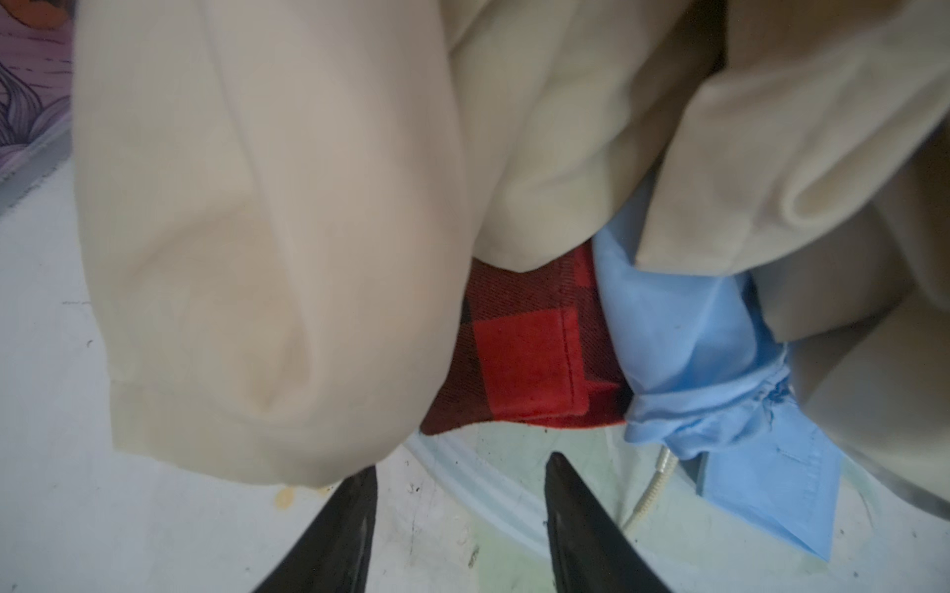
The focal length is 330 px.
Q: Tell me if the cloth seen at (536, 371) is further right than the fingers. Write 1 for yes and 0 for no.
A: 1
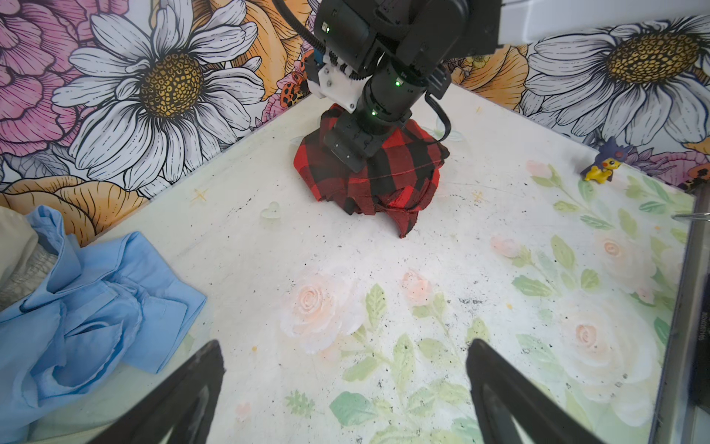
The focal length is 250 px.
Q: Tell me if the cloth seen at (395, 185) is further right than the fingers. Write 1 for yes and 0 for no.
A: 1
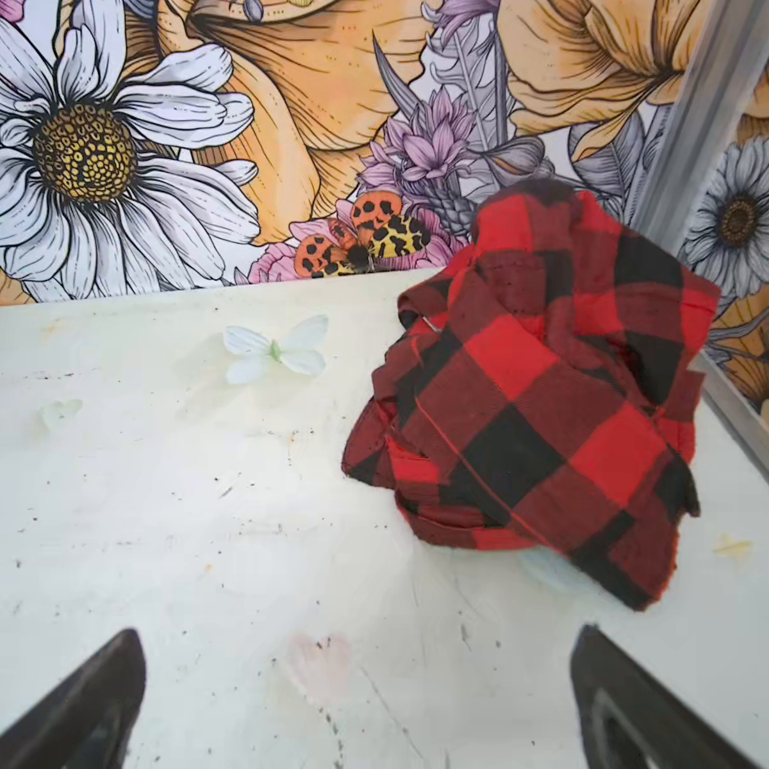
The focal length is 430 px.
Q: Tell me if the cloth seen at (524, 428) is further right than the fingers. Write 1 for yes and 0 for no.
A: 1
